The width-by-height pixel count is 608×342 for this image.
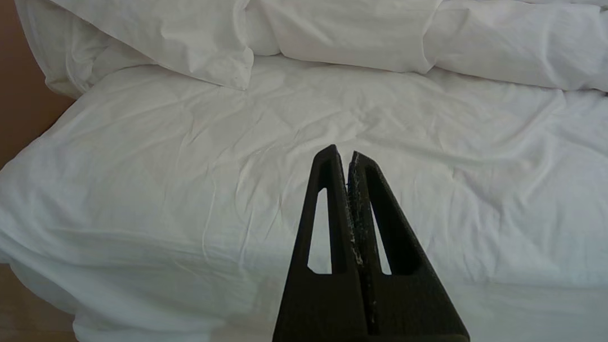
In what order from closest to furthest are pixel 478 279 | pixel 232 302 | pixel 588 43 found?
pixel 478 279, pixel 232 302, pixel 588 43

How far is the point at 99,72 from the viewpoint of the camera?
0.77 m

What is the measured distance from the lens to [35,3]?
0.76 meters

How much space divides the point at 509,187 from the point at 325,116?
28.8 centimetres

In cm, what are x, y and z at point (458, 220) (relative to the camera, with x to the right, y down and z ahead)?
(18.9, 6.0, 43.5)

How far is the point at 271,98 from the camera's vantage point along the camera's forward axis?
64.4 cm

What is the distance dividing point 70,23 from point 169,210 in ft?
1.75

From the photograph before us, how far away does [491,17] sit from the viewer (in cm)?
62.2

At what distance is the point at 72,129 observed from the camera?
0.60 metres

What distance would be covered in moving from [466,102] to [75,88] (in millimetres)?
824

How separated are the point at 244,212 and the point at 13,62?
1.43m

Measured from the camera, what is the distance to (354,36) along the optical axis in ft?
2.20

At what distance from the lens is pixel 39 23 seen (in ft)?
2.57

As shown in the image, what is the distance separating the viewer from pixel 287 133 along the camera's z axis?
0.56 metres

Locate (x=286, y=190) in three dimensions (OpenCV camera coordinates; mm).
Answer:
(-23, 26, 474)

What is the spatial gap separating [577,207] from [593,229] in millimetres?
32

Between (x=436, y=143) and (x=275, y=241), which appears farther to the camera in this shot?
(x=436, y=143)

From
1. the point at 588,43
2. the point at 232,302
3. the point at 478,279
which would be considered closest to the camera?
the point at 478,279

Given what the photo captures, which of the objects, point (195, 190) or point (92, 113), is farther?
point (92, 113)

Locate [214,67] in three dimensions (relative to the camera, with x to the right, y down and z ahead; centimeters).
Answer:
(-16.5, -19.1, 68.7)

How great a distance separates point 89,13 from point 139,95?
19.0cm

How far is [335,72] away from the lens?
70.4 centimetres

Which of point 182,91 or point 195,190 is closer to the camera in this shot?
point 195,190
